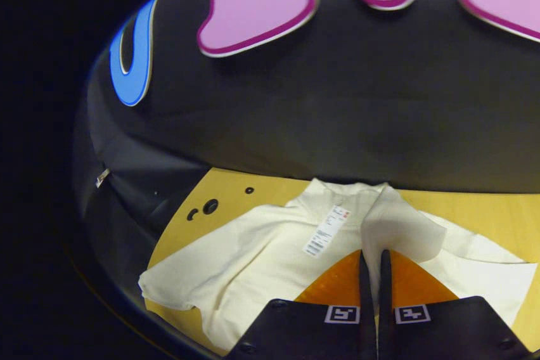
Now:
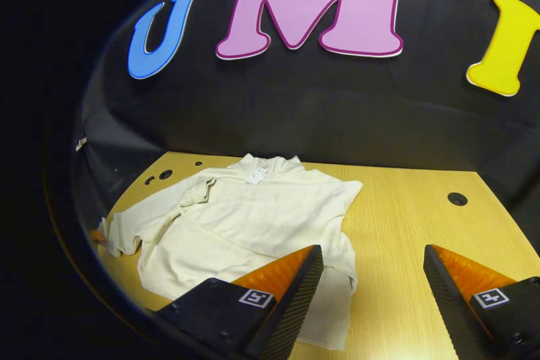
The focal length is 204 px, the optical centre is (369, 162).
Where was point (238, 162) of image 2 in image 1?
[303, 193]
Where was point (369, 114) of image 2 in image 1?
[523, 139]
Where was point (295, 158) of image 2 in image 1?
[386, 187]
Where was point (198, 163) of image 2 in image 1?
[248, 190]
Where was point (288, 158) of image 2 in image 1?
[375, 186]
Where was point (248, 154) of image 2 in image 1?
[316, 179]
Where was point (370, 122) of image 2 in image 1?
[520, 149]
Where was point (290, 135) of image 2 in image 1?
[385, 165]
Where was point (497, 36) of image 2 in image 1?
out of view
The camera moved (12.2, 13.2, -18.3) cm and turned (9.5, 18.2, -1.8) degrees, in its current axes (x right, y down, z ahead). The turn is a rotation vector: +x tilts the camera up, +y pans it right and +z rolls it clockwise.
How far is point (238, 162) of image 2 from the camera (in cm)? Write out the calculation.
In image 1: (303, 193)
Lens distortion: too large to triangulate
Estimated depth ≈ 51.7 cm
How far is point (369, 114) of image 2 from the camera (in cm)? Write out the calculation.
In image 1: (523, 139)
Lens distortion: too large to triangulate
Estimated depth ≈ 44.2 cm
